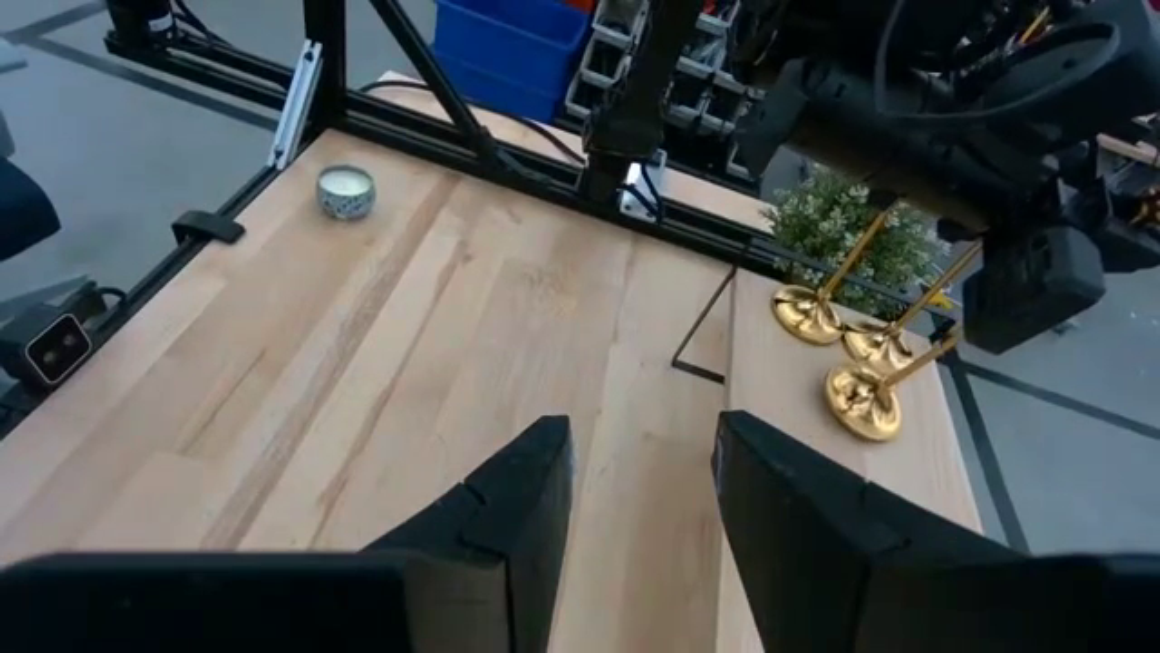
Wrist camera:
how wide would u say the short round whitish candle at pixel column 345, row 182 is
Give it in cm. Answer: 5.8 cm
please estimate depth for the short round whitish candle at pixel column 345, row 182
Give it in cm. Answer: 64.8 cm
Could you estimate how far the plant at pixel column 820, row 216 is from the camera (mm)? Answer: 618 mm
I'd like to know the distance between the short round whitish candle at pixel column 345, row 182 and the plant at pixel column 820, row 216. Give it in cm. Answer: 51.6 cm
